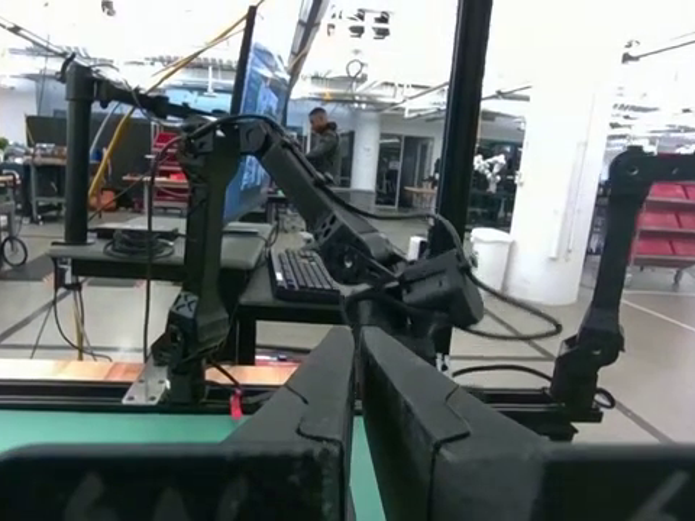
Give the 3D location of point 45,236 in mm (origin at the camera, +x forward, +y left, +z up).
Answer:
(5103, 3461, 275)

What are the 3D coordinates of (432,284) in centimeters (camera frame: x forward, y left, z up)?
(47.6, -8.3, -2.4)

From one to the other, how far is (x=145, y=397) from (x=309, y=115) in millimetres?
4801

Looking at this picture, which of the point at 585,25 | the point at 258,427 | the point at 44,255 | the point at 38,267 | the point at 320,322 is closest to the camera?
the point at 258,427

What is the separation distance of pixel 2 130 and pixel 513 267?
5.62 metres

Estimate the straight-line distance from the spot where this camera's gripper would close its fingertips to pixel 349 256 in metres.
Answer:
0.39

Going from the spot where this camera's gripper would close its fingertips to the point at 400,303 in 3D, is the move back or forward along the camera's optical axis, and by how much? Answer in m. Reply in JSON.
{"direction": "forward", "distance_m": 0.381}

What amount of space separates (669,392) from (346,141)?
373.9cm

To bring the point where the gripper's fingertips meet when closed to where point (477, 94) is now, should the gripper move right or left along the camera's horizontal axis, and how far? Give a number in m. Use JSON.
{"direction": "right", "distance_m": 0.162}

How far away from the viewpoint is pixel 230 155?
593 millimetres

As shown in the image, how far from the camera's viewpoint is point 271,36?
970mm

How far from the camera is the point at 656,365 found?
352.9cm

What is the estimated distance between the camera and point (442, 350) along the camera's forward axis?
0.69 metres

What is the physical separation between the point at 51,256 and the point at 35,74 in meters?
5.21

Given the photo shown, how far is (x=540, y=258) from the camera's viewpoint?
4.36 m

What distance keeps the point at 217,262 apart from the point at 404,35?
16.875 feet

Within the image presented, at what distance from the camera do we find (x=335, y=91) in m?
5.27

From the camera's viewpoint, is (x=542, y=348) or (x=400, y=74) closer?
(x=542, y=348)

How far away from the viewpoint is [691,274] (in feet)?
19.62

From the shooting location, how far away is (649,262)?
5.48m

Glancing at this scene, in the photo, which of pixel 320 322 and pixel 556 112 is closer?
pixel 320 322

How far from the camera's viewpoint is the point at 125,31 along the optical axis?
500.2 centimetres

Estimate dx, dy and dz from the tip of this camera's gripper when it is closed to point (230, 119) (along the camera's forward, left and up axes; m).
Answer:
(0.450, 0.144, 0.191)

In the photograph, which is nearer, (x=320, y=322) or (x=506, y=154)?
(x=320, y=322)

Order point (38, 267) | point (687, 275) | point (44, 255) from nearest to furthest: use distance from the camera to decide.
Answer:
point (38, 267) < point (44, 255) < point (687, 275)

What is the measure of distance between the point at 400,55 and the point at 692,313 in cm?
400.6

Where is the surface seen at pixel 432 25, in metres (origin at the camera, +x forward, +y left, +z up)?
(5.071, -0.890, 2.508)
